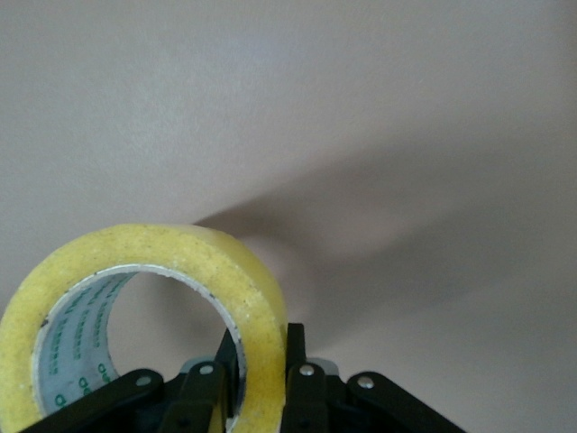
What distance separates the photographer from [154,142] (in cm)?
22.1

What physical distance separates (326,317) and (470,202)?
0.120 m

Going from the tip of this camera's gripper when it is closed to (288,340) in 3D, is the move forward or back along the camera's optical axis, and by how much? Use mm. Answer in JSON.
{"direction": "back", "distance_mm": 24}

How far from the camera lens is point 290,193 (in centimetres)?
22.5

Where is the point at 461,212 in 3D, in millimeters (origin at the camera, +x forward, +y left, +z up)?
(223, -110, 3)

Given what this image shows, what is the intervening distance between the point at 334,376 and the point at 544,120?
0.201 m

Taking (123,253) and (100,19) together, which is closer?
(123,253)

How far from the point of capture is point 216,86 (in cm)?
21.3

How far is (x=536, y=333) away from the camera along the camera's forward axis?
0.780 feet

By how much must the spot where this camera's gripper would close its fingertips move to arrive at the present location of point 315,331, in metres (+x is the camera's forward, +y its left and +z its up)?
(0.079, -0.028, -0.019)

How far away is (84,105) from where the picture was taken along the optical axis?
21.8 cm

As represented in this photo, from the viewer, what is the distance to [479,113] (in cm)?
21.1

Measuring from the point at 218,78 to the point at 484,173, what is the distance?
0.577 feet

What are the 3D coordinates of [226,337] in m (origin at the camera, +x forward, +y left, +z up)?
(0.144, 0.026, -0.050)

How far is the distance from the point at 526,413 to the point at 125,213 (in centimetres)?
31.5

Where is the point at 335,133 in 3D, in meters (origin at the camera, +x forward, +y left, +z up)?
(0.216, -0.028, 0.052)

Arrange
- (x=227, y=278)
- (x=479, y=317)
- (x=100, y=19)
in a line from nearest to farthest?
1. (x=227, y=278)
2. (x=100, y=19)
3. (x=479, y=317)

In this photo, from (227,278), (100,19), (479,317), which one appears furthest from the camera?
(479,317)

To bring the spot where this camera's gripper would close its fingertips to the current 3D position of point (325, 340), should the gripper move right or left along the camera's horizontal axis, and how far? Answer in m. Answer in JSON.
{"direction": "right", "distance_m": 0.035}

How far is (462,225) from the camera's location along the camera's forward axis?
0.225m

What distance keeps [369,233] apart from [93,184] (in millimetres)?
184

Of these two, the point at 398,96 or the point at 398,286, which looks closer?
the point at 398,96

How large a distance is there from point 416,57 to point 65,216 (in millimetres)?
247

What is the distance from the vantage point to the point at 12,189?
23.0 cm

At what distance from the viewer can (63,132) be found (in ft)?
0.728

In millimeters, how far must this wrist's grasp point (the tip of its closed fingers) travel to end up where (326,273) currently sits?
82
